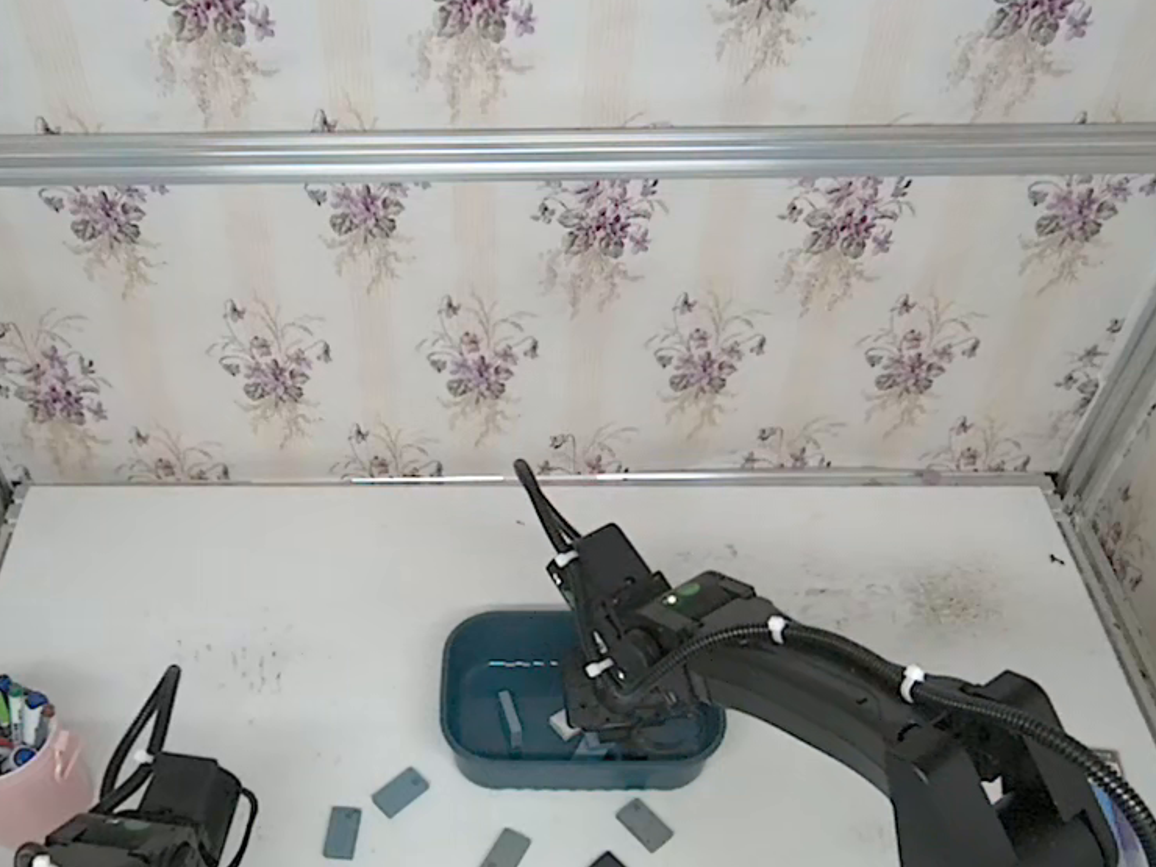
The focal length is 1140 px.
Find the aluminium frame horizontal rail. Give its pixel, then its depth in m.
(374, 155), 0.971 m
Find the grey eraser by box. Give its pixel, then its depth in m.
(652, 833), 0.962 m
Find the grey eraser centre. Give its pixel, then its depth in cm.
(508, 847), 94.9 cm
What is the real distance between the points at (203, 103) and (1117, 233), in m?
0.818
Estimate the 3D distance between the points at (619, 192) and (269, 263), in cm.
33.0
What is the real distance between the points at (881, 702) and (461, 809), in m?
0.461
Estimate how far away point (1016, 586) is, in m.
1.137
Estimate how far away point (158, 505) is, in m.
1.242
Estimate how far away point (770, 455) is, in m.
1.259
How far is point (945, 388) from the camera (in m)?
1.186
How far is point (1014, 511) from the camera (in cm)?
122.2
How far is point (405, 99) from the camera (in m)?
0.957
